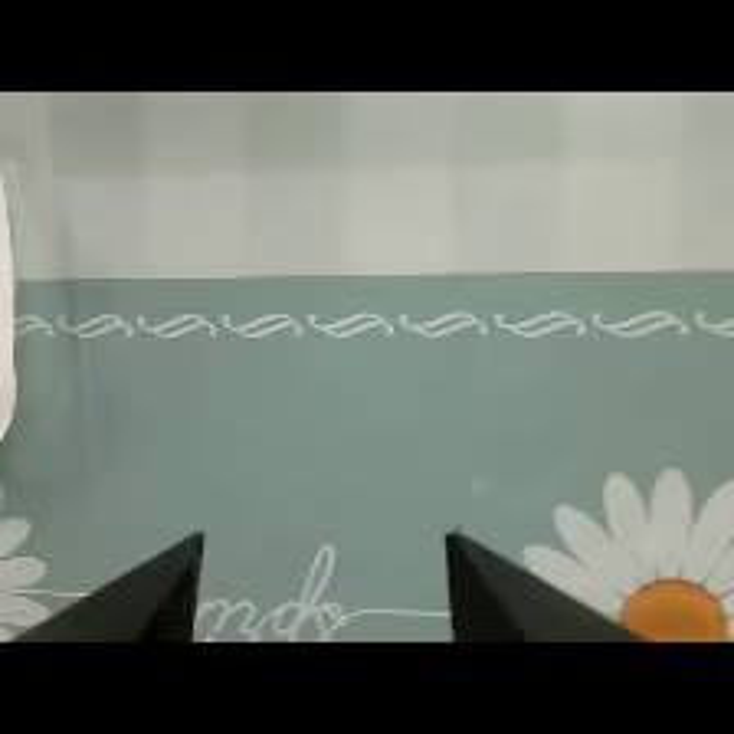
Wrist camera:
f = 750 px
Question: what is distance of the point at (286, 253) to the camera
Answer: 295 millimeters.

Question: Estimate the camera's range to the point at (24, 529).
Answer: 327 millimeters.

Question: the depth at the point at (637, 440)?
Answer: 281 millimeters.

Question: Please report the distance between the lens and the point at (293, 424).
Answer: 302 millimeters.

